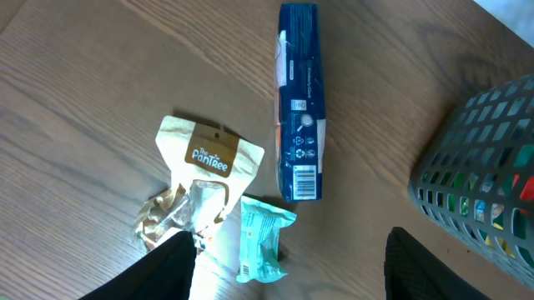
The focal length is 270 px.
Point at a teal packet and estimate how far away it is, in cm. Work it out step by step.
Location: (264, 217)
Opposite edges: (264, 282), (268, 204)
Size in pixels = sqrt((268 - 264)^2 + (282 - 204)^2) = 78 px
True size ≈ 11.3 cm
Distance = focal length * true size / size in pixels = 270 * 11.3 / 78 = 39.1 cm
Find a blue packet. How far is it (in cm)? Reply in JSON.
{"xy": [299, 103], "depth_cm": 36.5}
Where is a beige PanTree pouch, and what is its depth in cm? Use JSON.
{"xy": [212, 159], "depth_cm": 38.1}
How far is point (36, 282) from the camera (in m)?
0.393
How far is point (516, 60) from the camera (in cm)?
48.1
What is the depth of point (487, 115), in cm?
35.4
